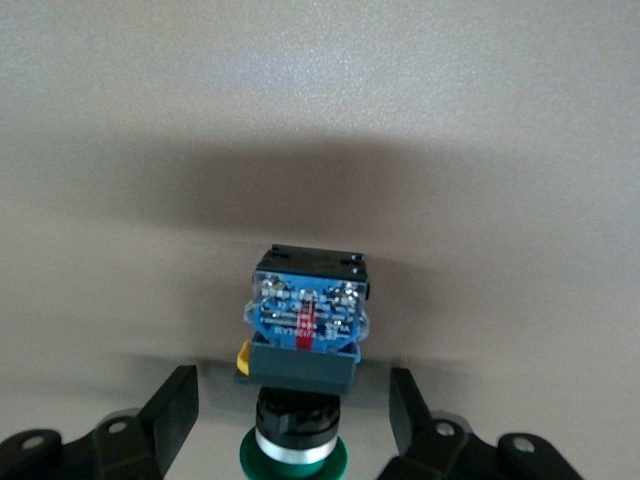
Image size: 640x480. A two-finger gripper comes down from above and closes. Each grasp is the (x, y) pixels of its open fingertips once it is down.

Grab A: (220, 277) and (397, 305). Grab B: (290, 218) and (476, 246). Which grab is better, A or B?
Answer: A

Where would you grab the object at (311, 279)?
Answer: [[222, 298], [390, 319]]

